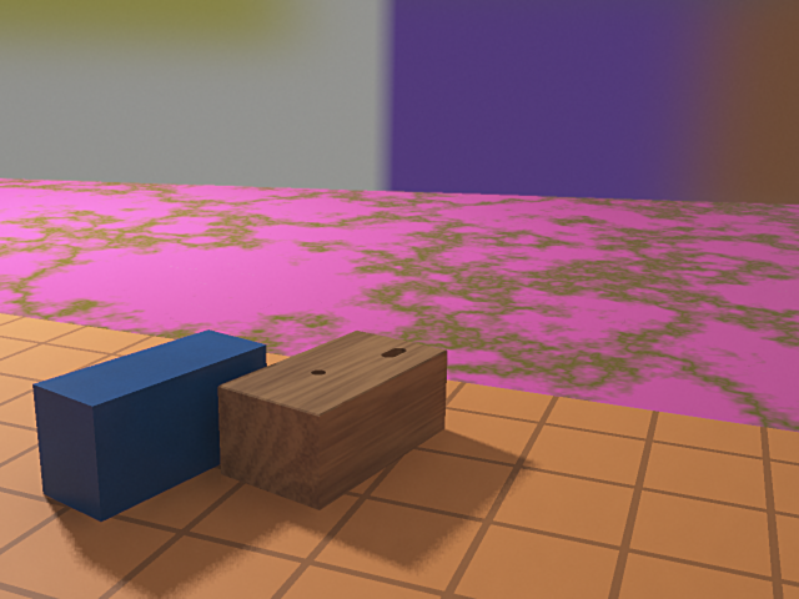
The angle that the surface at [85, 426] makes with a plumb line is 0 degrees.
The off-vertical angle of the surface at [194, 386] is 0 degrees.
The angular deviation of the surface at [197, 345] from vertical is 90 degrees.
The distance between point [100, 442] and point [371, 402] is 8 cm.
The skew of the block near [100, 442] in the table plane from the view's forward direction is 34 degrees.
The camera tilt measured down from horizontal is 15 degrees.
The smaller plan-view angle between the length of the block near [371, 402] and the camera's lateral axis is 57 degrees.
